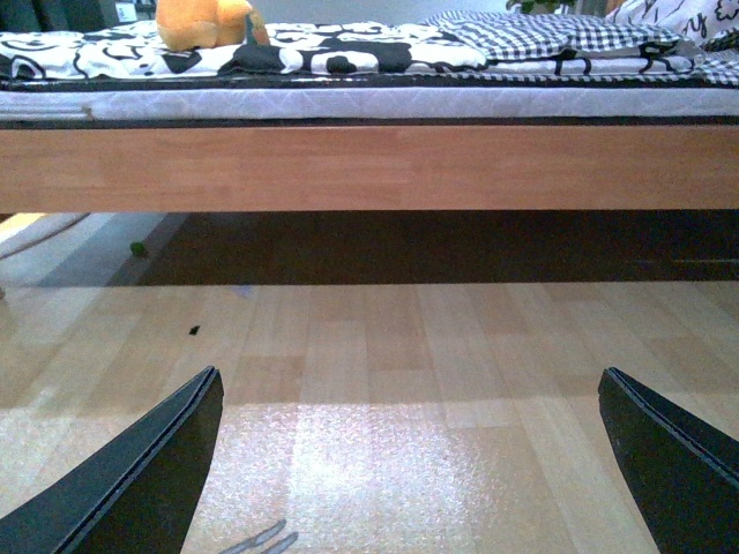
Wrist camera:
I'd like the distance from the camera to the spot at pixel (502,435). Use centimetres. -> ~77.6 cm.
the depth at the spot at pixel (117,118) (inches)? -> ~34.7 in.
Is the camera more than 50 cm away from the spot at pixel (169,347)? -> Yes.
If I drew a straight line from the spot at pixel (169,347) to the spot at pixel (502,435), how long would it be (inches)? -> ~27.3 in.
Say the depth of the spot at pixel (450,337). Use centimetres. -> ~100.2 cm.
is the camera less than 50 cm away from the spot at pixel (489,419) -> No.
